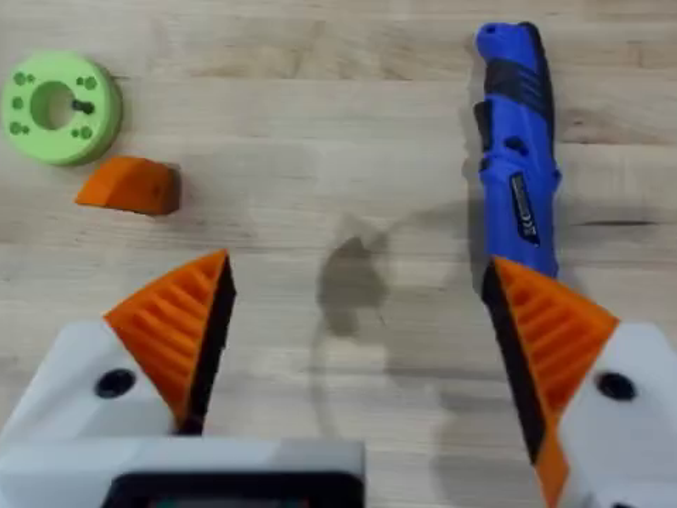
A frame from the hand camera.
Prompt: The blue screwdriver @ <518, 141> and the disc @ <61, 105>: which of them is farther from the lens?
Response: the disc

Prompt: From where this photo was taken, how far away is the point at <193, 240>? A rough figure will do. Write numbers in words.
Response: four hundred eleven millimetres

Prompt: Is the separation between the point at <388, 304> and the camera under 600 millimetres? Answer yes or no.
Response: yes

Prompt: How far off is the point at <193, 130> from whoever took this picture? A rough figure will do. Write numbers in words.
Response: four hundred ten millimetres

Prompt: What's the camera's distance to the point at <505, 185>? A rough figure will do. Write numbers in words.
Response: three hundred forty-five millimetres

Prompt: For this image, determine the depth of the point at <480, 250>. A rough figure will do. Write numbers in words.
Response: three hundred eighty-six millimetres

